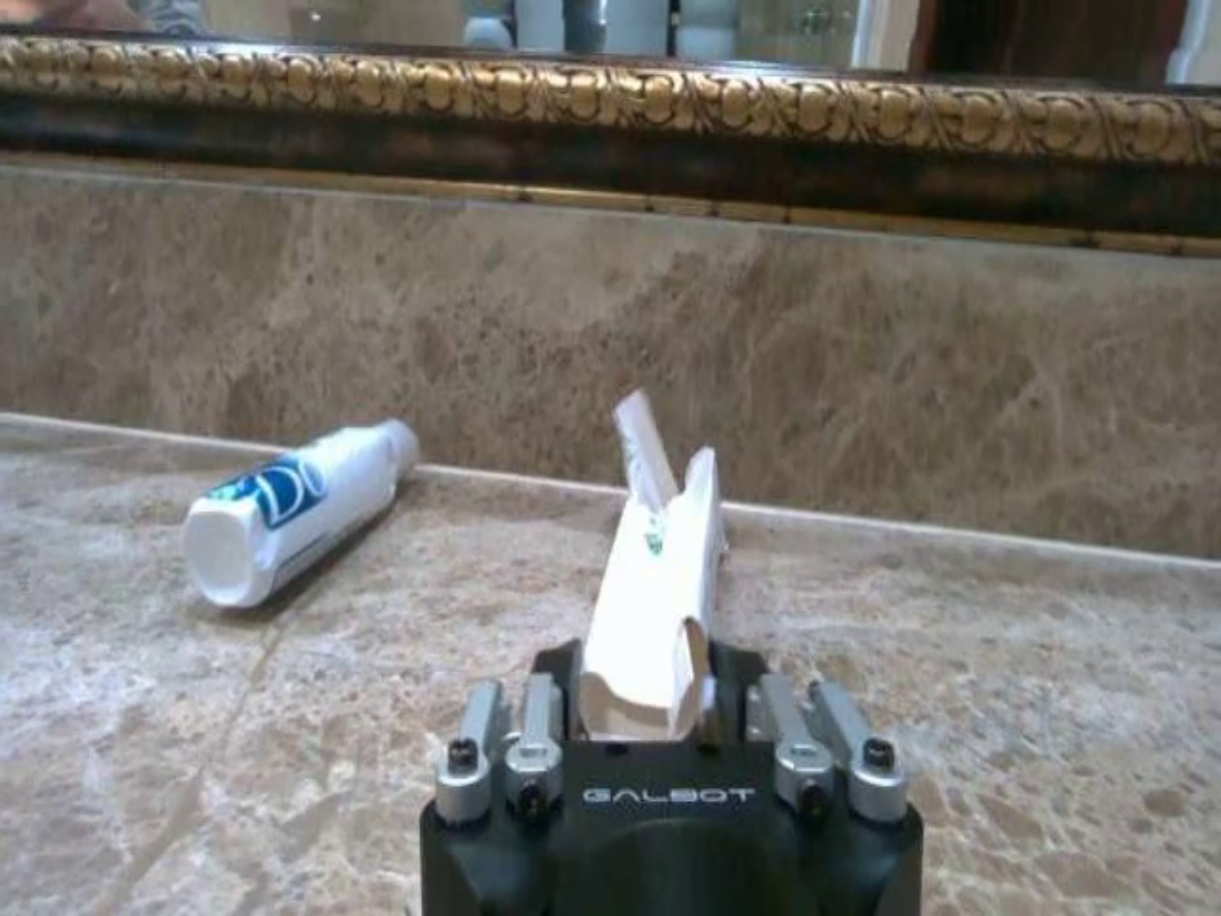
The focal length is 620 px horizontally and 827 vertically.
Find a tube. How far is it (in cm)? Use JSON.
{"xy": [292, 508], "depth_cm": 25.3}
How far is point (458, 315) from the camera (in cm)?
36.3
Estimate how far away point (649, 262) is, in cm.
34.3
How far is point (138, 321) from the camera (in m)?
0.389
